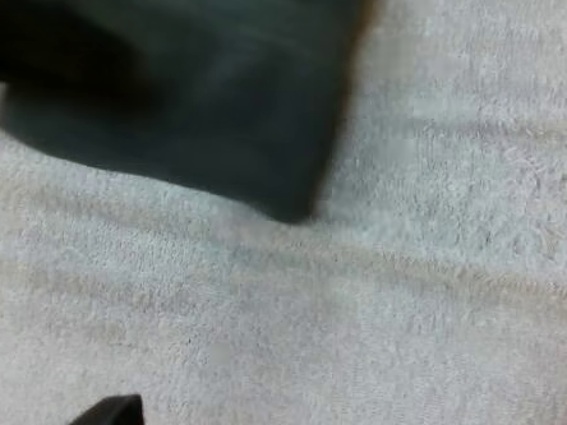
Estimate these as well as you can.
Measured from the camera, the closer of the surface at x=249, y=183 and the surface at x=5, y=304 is the surface at x=249, y=183.
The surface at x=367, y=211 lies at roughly 14.4 in from the camera.
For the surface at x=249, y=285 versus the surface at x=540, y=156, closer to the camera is the surface at x=540, y=156.
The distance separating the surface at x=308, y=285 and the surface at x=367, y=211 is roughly 1.9 in.
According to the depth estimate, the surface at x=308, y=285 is 14.9 in from the camera.
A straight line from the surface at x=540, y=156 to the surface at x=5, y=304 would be 12.9 in long.
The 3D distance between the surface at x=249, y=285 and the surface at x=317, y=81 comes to 4.2 in.
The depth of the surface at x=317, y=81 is 14.9 in.
